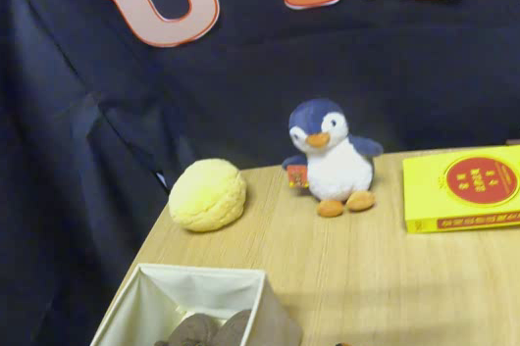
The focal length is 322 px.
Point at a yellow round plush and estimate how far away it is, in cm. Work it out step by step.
Location: (207, 195)
Edges: (169, 195), (246, 195)
Size in pixels = 246 - 169 = 77 px
Actual size ≈ 14.9 cm
Depth = focal length · actual size / size in pixels = 322 · 14.9 / 77 = 62.3 cm
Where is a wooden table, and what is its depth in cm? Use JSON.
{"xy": [474, 317], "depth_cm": 34.9}
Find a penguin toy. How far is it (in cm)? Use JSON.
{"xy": [332, 157], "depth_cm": 52.8}
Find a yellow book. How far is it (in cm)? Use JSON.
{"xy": [479, 192], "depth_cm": 43.3}
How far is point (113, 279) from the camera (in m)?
0.97
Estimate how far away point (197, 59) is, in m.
0.68
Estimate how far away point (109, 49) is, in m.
0.70
